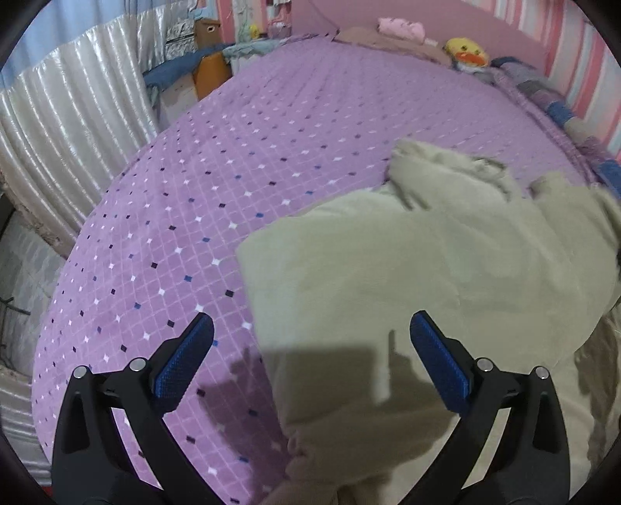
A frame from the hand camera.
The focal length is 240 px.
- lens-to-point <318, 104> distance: 19.8 inches
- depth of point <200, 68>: 46.0 inches
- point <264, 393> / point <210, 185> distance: 11.8 inches
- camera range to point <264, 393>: 7.7 inches
